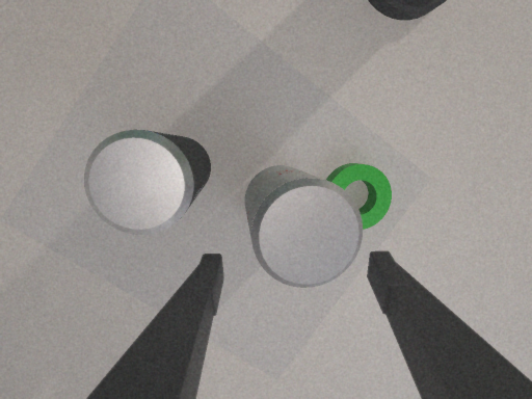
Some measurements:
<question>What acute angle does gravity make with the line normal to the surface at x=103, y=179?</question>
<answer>0 degrees</answer>
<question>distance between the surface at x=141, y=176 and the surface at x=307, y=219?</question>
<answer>90 millimeters</answer>
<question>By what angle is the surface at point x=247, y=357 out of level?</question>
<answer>1 degree</answer>
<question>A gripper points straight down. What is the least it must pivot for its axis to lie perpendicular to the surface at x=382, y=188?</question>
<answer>0 degrees</answer>
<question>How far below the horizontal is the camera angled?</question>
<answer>79 degrees</answer>
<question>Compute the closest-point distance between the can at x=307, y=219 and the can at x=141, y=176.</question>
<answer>35 millimeters</answer>
